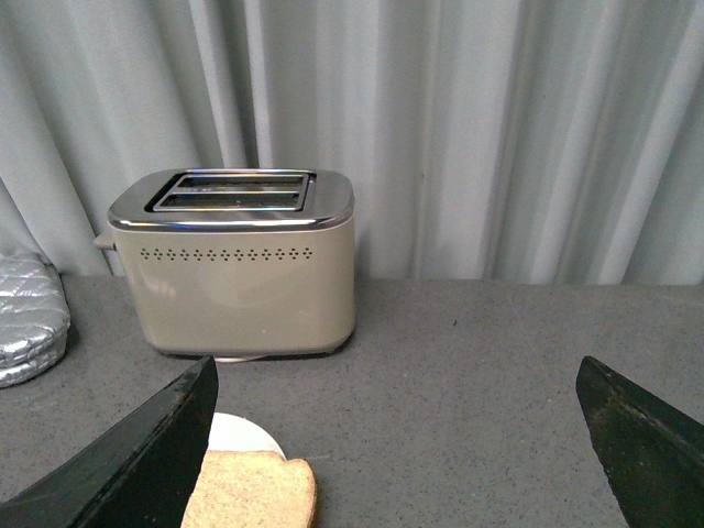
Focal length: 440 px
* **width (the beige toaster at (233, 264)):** 9.4 in
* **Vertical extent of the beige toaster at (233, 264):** 7.3 in
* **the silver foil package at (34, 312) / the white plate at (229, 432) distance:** 11.9 in
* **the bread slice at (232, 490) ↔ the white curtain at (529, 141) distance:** 21.5 in
